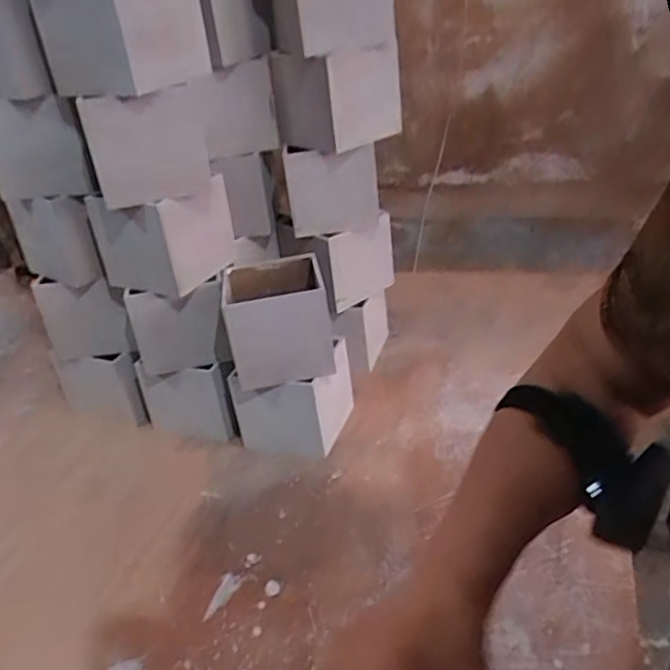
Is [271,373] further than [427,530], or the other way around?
[271,373]

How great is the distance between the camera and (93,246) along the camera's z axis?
77.2 cm

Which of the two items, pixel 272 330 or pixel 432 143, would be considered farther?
pixel 432 143

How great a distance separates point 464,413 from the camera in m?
0.803

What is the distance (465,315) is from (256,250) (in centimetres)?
36.7

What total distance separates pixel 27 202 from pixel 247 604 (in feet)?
1.670

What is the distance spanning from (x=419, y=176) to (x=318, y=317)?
2230 millimetres

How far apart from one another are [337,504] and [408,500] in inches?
3.07

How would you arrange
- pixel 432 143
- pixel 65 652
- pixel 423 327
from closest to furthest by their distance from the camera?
pixel 65 652
pixel 423 327
pixel 432 143

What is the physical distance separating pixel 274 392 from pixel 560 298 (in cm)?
52.9

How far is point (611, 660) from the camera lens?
19.85 inches

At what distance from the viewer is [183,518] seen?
70.3 centimetres

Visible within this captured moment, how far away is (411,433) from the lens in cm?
78.4

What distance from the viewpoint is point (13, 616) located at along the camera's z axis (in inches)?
23.88

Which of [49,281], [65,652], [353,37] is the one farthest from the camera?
[49,281]

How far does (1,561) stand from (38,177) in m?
0.417

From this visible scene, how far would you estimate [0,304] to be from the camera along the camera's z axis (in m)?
1.202

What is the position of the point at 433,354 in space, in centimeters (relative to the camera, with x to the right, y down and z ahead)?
(14.5, 2.9, 93.7)

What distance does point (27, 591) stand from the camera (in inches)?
24.97

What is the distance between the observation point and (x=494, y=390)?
847 mm

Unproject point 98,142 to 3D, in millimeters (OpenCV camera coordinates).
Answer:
(-250, -204, 670)

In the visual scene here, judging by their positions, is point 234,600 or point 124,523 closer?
point 234,600

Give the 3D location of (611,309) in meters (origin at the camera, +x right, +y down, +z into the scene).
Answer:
(0.163, -0.015, 0.372)
